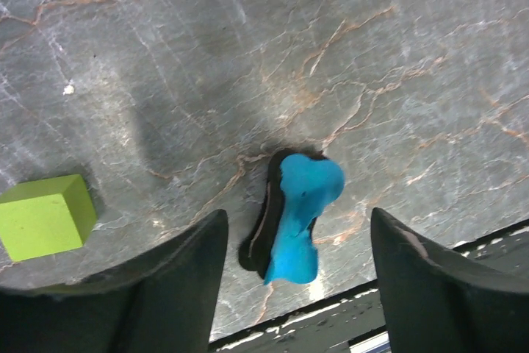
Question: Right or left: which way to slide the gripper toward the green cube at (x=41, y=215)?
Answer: Confirmed: left.

